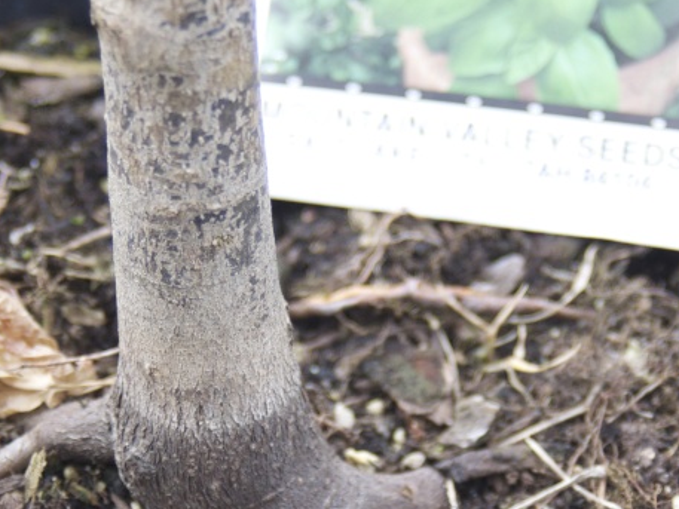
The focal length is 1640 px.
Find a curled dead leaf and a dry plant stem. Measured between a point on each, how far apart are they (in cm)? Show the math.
Curled dead leaf: at (14, 356), depth ≈ 27.9 cm
Dry plant stem: at (427, 297), depth ≈ 30.4 cm
Offset across the image ≈ 7.2 cm
Depth offset = 30.4 - 27.9 = 2.5 cm
Distance = √(offset across the image² + depth offset²) = √(7.2² + 2.5²) = 7.6 cm
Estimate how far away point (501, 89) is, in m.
0.308
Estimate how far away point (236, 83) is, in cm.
22.0
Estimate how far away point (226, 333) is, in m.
0.241
